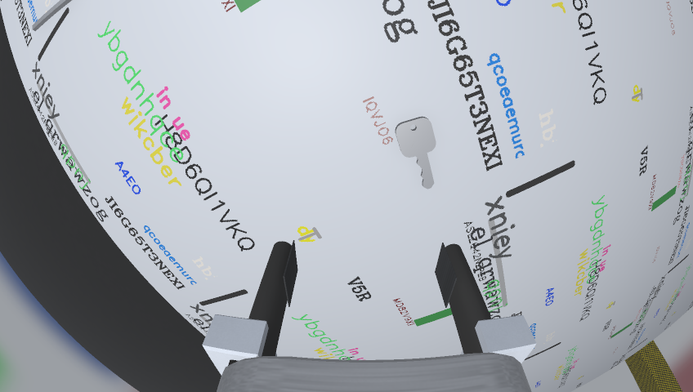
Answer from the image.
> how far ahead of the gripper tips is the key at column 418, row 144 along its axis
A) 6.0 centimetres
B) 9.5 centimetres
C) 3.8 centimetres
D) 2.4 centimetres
A
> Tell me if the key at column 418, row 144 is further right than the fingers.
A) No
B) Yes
B
